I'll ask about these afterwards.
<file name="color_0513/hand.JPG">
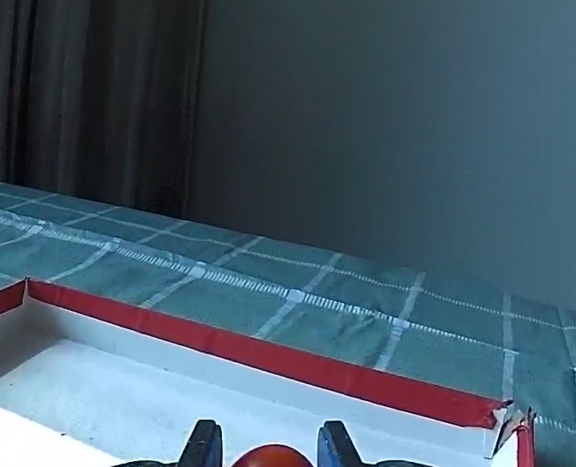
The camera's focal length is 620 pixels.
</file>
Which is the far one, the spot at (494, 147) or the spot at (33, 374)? spot at (494, 147)
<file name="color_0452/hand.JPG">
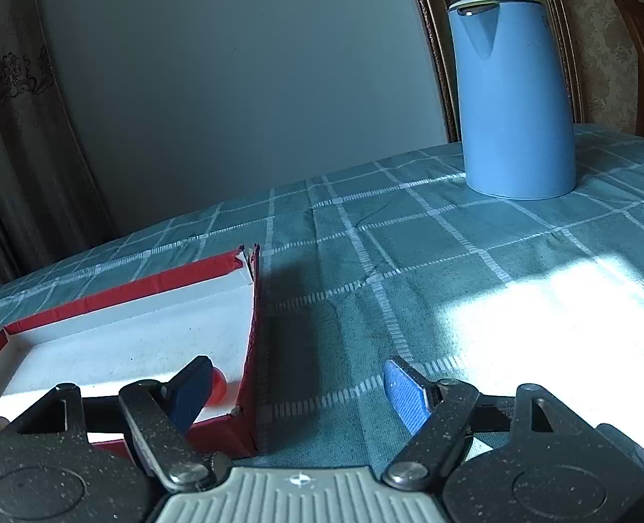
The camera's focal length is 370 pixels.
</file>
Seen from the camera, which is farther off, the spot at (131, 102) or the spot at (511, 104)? spot at (131, 102)
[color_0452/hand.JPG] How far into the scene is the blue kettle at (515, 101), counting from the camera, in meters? 0.332
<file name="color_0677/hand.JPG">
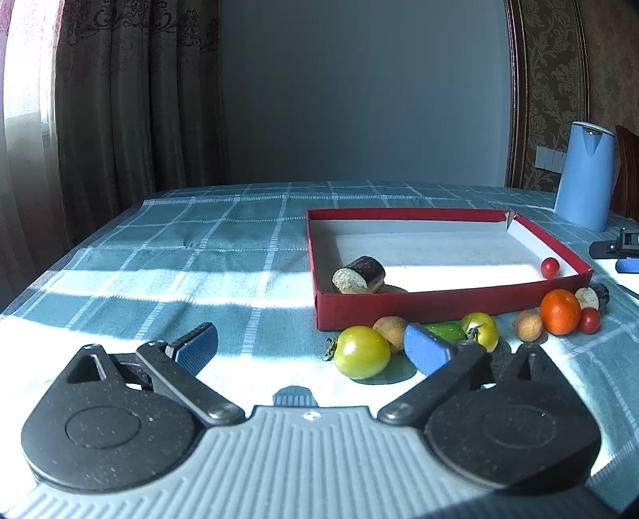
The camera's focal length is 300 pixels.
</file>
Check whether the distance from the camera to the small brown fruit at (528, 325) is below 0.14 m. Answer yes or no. No
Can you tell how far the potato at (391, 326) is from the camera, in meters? 0.193
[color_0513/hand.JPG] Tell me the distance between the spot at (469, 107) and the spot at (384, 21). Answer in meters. 0.240
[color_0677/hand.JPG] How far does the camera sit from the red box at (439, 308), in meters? 0.216
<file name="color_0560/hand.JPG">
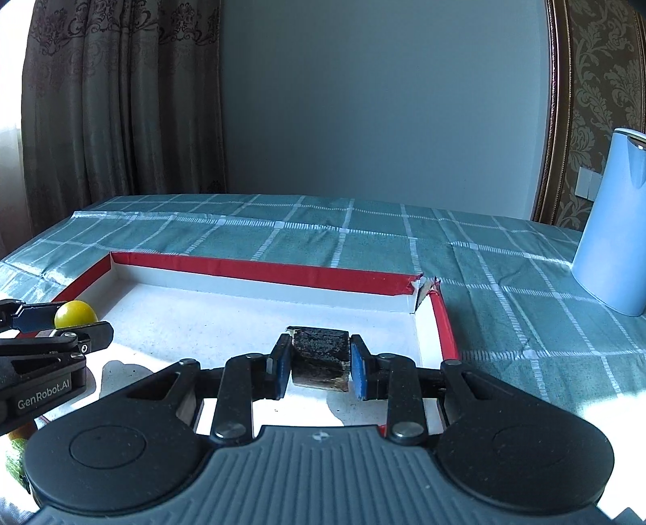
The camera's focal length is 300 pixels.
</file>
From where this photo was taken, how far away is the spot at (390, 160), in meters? 0.971
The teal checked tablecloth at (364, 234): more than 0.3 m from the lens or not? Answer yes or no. Yes
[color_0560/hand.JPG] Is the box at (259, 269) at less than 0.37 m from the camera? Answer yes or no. Yes
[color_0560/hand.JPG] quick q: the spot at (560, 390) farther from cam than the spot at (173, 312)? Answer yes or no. No
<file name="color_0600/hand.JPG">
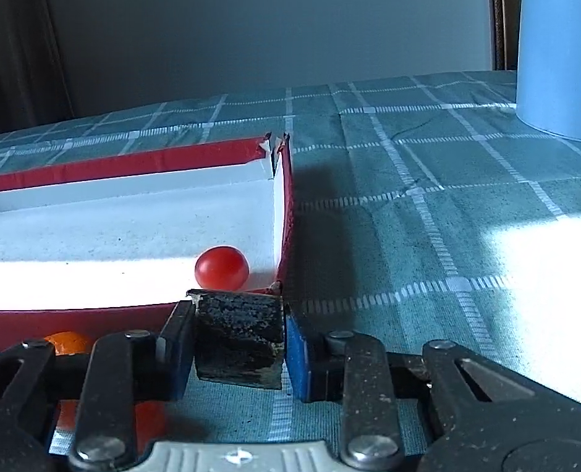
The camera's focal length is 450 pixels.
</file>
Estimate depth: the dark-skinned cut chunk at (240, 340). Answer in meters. 0.129
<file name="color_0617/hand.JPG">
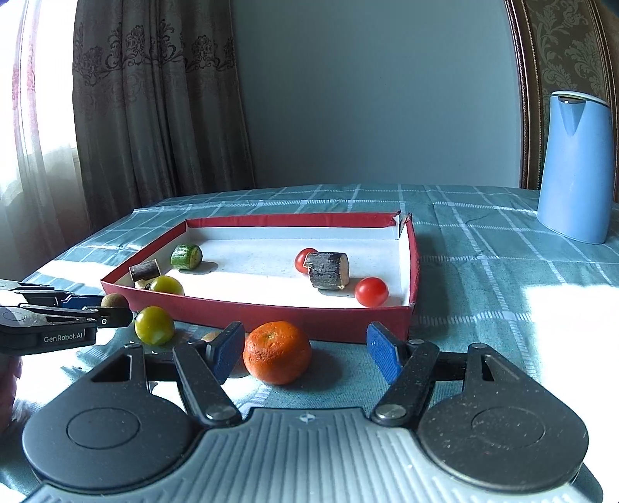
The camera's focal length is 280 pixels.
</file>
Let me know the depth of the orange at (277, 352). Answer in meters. 0.170
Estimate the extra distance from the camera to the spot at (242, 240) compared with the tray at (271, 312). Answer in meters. 0.195
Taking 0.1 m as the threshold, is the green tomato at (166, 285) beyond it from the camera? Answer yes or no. Yes
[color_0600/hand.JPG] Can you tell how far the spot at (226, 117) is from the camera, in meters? 0.542
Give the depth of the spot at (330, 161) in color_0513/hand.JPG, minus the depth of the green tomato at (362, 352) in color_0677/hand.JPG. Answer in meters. 1.118
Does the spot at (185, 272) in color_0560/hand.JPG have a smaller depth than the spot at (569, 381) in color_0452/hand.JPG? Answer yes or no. No
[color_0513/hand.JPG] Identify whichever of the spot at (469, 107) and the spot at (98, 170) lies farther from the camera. spot at (98, 170)
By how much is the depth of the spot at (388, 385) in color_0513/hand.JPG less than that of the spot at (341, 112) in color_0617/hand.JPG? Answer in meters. 0.748
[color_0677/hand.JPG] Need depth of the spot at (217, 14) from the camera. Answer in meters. 0.992
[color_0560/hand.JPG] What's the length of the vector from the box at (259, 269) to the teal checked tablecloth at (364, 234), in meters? 0.188
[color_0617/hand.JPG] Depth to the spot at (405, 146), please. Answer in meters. 1.023
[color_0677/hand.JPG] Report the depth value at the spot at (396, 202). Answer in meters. 0.529
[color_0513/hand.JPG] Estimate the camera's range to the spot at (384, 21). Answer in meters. 1.182
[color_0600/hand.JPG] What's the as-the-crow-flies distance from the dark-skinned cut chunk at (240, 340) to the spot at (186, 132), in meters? 0.412
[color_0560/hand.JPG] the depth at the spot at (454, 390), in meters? 0.070
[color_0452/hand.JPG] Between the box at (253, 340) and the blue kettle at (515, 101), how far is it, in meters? 0.349
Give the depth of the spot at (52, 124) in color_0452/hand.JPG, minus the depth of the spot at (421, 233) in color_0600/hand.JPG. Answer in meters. 0.773
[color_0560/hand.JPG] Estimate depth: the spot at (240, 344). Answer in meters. 0.218
